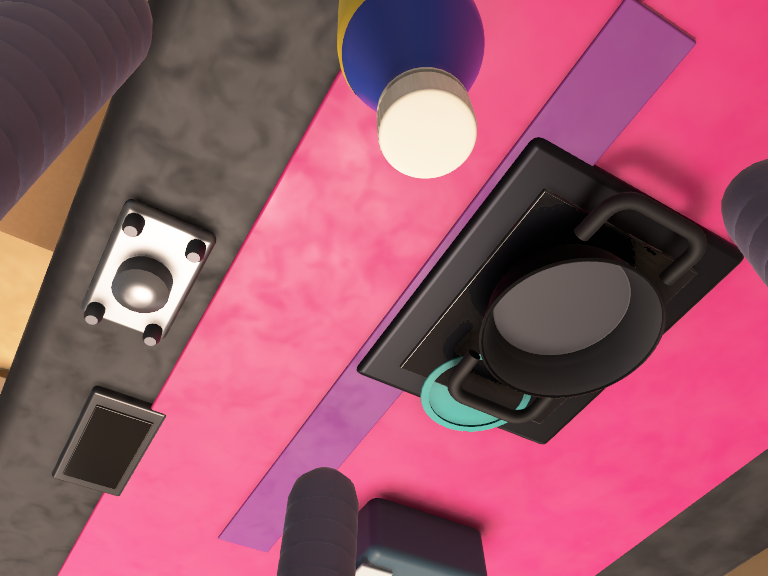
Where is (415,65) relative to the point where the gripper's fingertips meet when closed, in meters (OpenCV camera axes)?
(0.007, -0.070, 0.102)

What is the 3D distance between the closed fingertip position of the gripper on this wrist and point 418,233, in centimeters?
32.1

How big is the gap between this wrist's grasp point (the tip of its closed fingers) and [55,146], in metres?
0.075

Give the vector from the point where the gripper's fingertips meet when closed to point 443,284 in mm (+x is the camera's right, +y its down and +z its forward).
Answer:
(36, 3, 336)

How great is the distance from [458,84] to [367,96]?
0.161ft

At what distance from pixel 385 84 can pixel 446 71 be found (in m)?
0.021

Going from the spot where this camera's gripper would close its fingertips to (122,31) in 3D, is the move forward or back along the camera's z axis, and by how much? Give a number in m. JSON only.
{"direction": "back", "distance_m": 0.045}

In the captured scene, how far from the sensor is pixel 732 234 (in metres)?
0.123

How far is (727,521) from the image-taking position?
26.89 inches

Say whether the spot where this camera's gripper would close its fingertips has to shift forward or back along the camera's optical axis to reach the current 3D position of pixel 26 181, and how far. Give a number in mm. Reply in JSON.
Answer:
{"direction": "back", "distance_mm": 69}

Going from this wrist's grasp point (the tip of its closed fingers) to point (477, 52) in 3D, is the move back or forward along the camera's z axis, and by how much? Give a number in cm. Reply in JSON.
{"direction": "forward", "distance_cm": 13.5}

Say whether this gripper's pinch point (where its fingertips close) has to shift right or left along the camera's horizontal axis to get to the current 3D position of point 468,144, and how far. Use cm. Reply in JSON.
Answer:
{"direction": "right", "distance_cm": 2.4}

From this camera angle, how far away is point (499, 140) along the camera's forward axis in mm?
422

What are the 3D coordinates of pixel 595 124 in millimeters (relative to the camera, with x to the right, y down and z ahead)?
(122, -94, 414)

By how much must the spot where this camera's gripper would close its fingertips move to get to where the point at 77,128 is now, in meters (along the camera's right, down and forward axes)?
(-0.039, -0.013, -0.056)

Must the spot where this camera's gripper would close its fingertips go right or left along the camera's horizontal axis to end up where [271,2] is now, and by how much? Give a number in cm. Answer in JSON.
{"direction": "left", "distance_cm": 6.2}

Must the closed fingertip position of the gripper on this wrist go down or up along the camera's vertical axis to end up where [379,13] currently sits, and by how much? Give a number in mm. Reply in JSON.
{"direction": "up", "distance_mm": 96}

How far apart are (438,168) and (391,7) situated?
70mm

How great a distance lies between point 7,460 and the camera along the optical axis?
592 mm

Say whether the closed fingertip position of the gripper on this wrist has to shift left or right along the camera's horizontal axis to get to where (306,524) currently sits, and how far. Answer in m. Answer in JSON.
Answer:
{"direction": "left", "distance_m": 0.020}
